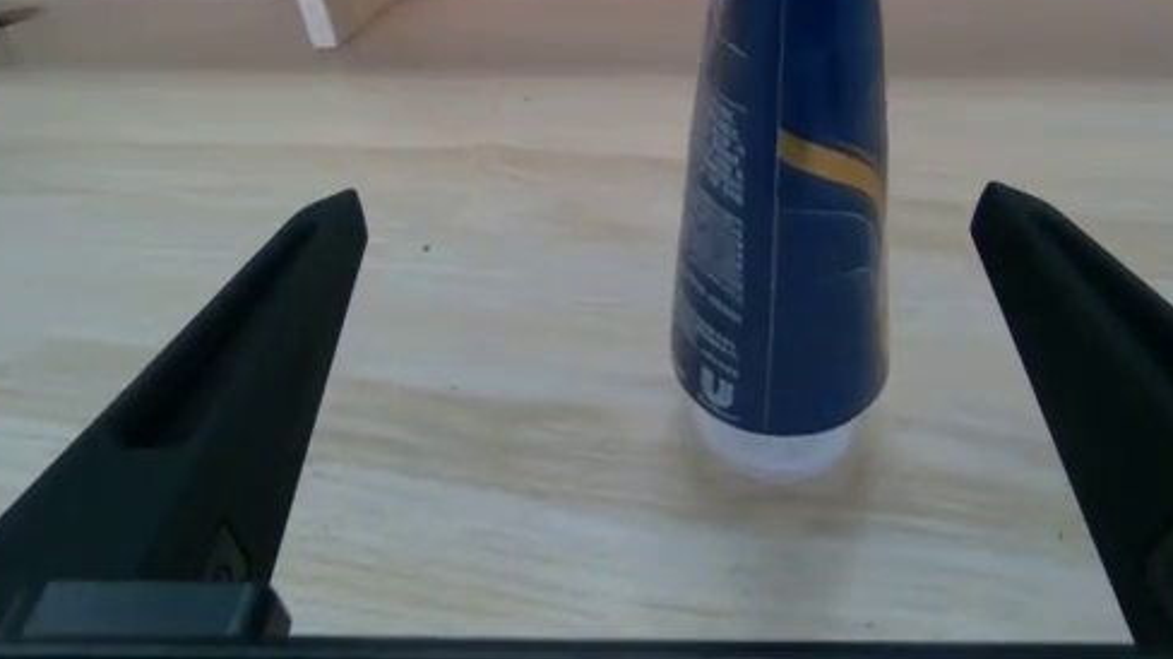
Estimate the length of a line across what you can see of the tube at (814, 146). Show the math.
Real size ≈ 3.6 cm
Edges: (688, 146), (888, 146)
Size in pixels = 888 - 688 = 200 px
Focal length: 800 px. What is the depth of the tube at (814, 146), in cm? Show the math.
Depth = focal length × real size / size in pixels = 800 × 3.6 / 200 = 14.4 cm
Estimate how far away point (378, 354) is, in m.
0.266
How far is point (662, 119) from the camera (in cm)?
36.0
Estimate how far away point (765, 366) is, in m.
0.172
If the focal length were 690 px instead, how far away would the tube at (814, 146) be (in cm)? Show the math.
Depth = focal length × real size / size in pixels = 690 × 3.6 / 200 = 12.4 cm
